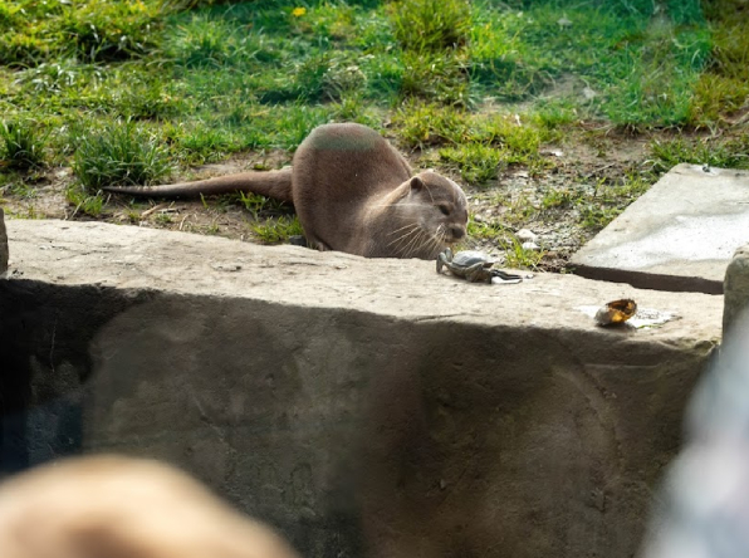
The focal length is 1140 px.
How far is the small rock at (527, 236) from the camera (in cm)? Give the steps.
Endpoints: (515, 235), (536, 235)
True span ≈ 10.1 cm
Apparent span = 536 − 515 = 21 px
Depth = focal length × true span / apparent span = 1140 × 10.1 / 21 = 548.3 cm
